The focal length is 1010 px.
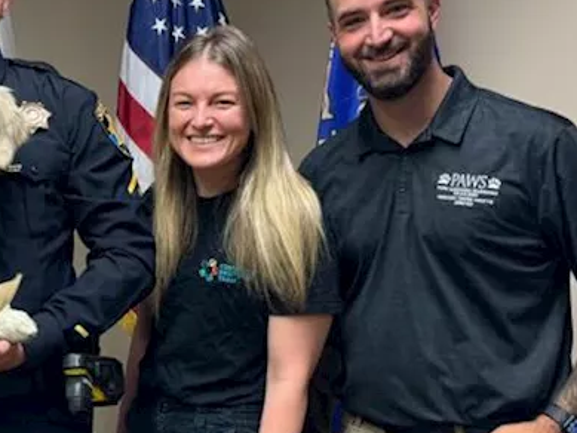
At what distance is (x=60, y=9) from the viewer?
3.60 metres

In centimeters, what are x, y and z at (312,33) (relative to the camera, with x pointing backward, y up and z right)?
(-388, 67, 7)

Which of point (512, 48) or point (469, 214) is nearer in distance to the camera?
point (469, 214)

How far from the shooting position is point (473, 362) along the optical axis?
2.06 metres

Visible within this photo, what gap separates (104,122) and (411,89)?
0.63 meters

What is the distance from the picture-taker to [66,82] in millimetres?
2190

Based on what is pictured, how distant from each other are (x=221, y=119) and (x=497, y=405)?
2.50 ft

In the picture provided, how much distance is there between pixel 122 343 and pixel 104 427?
1.13 feet

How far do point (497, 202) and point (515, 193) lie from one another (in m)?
0.04

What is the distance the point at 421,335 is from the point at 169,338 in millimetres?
492

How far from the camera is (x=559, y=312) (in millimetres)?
2179

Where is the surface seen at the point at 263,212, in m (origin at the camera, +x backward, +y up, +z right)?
(-1.99, 0.01, -0.05)

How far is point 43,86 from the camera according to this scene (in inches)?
83.5

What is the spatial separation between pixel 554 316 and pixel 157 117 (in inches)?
34.8

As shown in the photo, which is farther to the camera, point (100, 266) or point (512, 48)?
point (512, 48)

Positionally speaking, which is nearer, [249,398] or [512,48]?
[249,398]

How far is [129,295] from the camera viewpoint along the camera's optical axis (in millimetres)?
1951

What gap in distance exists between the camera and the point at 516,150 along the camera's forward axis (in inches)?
84.2

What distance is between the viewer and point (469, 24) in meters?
3.44

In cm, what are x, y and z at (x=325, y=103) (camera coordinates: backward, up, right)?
(-315, 34, 10)

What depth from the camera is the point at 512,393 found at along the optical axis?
2059 mm
